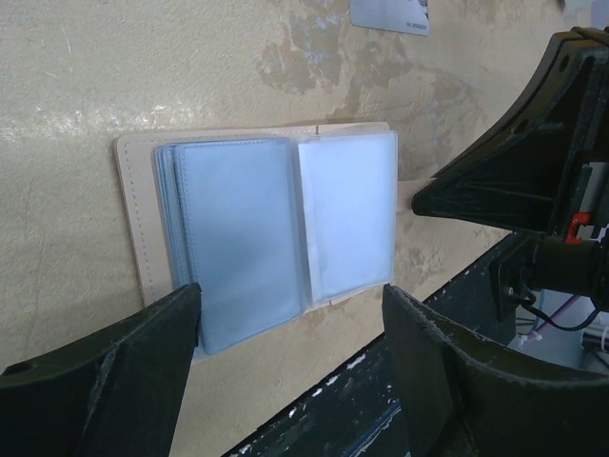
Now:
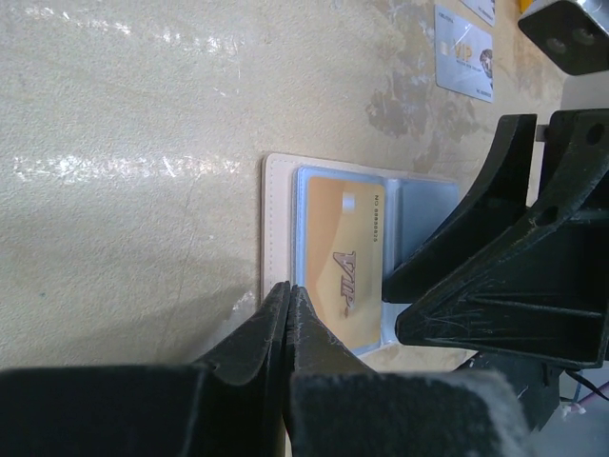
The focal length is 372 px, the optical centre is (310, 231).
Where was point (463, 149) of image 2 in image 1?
[393, 95]
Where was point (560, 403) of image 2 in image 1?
[517, 332]
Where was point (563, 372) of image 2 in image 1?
[519, 305]
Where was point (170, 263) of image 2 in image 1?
[18, 276]
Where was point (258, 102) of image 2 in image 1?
[103, 79]
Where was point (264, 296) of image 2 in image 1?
[147, 290]
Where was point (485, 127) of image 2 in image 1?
[421, 65]
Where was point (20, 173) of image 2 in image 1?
out of view
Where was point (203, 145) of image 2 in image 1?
[34, 140]
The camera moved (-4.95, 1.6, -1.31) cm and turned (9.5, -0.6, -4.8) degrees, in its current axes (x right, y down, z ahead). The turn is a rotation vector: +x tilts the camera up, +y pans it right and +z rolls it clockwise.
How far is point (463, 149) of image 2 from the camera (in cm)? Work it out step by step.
Same point in image 1: (393, 95)
Lens distortion: small
Without the rotation = (393, 95) rotated by (-9.5, 0.6, 4.8) degrees = (402, 168)
Disparity in x = 402 - 463 = -61 px
Pixels from centre = 402 - 310 = 92 px
Depth = (focal length · move right - pixels from centre · move ahead) / disparity = (372 · (-4.95) - 92 · (-1.31)) / (-61) = (-1841.4 - (-120.52)) / (-61) = -1720.88 / (-61) = 28.2 cm
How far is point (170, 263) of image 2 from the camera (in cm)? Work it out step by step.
Same point in image 1: (18, 276)
Lens distortion: small
Without the rotation = (18, 276) rotated by (-9.5, 0.6, 4.8) degrees = (11, 314)
Disparity in x = 11 - 170 = -159 px
Pixels from centre = 11 - 310 = -299 px
Depth = (focal length · move right - pixels from centre · move ahead) / disparity = (372 · (-4.95) - (-299) · (-1.31)) / (-159) = (-1841.4 - 391.69) / (-159) = -2233.09 / (-159) = 14.0 cm
